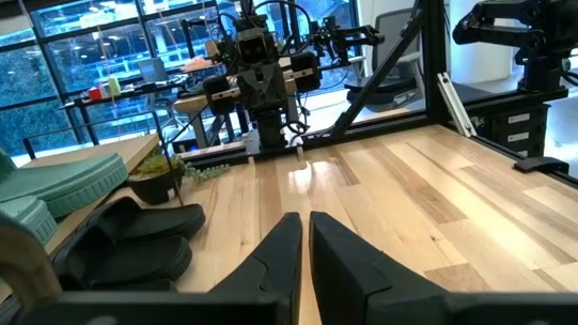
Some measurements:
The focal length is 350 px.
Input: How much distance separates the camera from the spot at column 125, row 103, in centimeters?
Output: 424.3
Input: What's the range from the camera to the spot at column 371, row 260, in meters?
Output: 0.071
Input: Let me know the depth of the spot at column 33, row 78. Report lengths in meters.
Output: 4.110
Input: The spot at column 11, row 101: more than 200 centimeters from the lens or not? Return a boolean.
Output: True
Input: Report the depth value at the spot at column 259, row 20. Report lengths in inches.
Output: 24.1
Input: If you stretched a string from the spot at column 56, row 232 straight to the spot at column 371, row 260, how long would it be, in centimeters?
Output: 23.6
